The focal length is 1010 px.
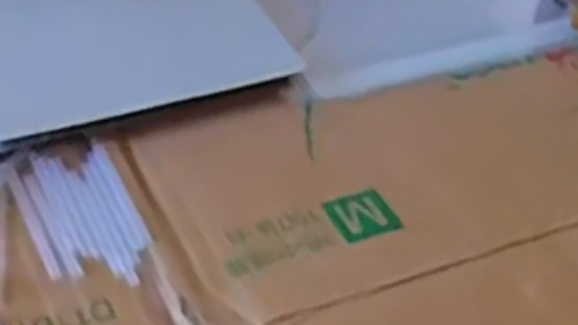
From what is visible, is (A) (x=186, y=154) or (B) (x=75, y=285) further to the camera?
(A) (x=186, y=154)

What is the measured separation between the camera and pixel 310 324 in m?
0.47

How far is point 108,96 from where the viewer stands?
23.38 inches

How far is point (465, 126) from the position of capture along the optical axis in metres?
0.60

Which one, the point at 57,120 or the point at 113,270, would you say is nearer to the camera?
the point at 113,270

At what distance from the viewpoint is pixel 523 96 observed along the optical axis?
2.050 ft

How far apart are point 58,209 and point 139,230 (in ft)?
0.15

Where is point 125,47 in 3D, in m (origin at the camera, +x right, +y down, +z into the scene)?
(-0.101, -0.071, 0.624)

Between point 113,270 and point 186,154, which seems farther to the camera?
point 186,154

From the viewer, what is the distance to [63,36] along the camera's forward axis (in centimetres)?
62.7

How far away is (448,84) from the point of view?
627 millimetres

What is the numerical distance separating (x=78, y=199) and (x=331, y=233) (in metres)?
0.14

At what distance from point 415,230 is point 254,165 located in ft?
0.32

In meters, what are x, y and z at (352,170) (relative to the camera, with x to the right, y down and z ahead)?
(0.035, 0.005, 0.559)

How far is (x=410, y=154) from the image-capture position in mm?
576

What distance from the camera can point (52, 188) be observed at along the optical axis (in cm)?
53.8

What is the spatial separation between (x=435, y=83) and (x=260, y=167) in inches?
5.40

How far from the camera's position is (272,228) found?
52.2cm

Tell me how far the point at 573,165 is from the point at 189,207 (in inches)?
8.71

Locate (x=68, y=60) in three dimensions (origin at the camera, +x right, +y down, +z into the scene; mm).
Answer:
(-134, -62, 612)
